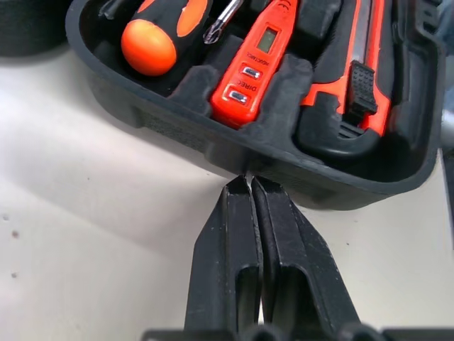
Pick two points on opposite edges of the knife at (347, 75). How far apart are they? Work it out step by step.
Real size ≈ 3.3 cm
Edge pixels: (314, 69), (392, 85)
Size in pixels = √((392 - 314)² + (85 - 69)²) = 80 px
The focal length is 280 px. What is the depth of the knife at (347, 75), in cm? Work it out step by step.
Distance = focal length × real size / size in pixels = 280 × 3.3 / 80 = 11.6 cm
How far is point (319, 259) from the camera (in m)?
0.061
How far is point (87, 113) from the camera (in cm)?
10.7
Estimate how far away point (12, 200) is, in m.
0.090
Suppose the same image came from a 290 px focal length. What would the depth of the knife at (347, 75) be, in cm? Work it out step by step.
Distance = focal length × real size / size in pixels = 290 × 3.3 / 80 = 12.0 cm
